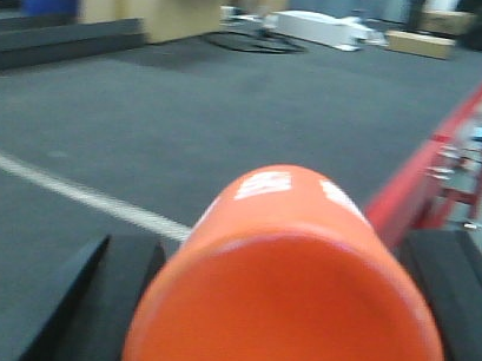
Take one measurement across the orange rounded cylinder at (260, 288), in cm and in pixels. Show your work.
True size ≈ 4.1 cm
Edges: (149, 288), (417, 288)
Size in pixels = 417 - 149 = 268 px
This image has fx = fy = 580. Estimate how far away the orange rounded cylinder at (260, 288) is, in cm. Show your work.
Distance from the camera = focal length × true size / size in pixels = 580 × 4.1 / 268 = 8.9 cm
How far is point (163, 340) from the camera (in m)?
0.087
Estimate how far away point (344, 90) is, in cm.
148.0
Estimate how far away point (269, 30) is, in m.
2.037
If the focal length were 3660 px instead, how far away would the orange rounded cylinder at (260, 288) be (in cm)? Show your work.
Distance from the camera = focal length × true size / size in pixels = 3660 × 4.1 / 268 = 56.0 cm
